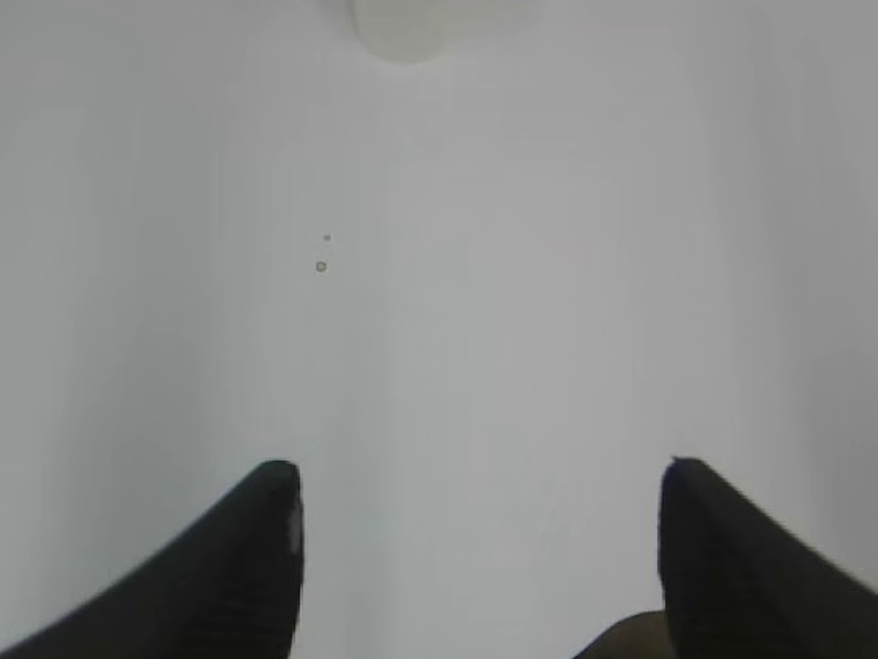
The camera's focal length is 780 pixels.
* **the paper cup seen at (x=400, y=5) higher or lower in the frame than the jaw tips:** higher
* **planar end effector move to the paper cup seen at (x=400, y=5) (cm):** left: 4, then up: 8
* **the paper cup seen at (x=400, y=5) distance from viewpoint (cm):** 42
